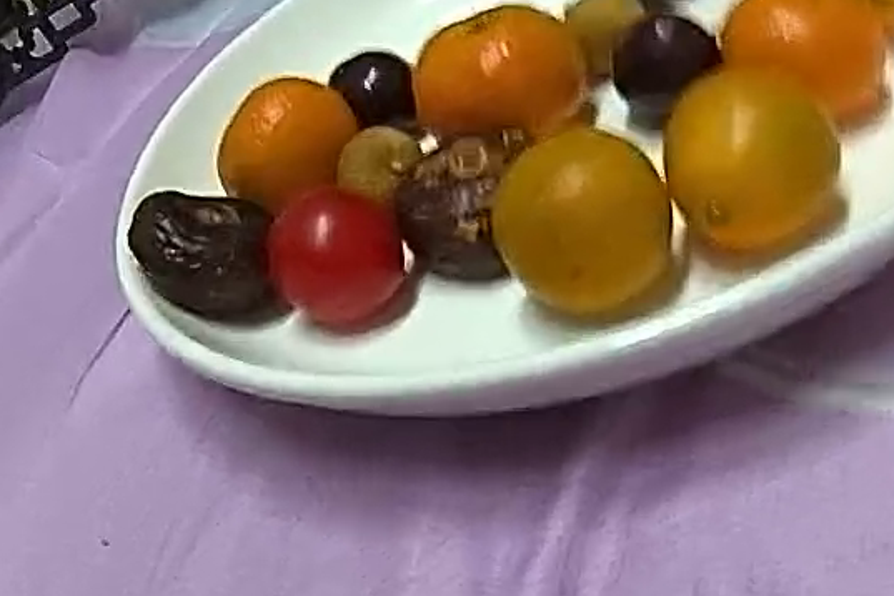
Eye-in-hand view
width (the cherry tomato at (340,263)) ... 3.2 cm
